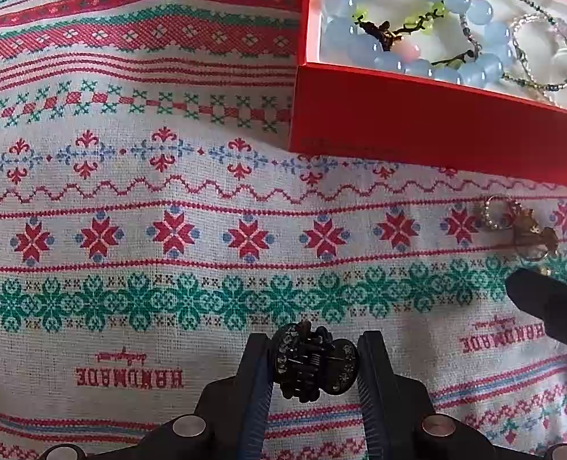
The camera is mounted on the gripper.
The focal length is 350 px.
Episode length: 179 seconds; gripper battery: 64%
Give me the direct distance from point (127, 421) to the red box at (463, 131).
0.169m

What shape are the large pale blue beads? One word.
Round

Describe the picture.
A gripper holds a small dark hair clip over a cloth with red, green and blue patterns, near a red box of beaded jewelry.

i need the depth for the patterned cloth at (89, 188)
0.154m

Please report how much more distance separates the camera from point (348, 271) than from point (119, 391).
0.024m

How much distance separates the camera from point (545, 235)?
0.169m

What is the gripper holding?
A small dark hair claw clip

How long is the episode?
179 seconds

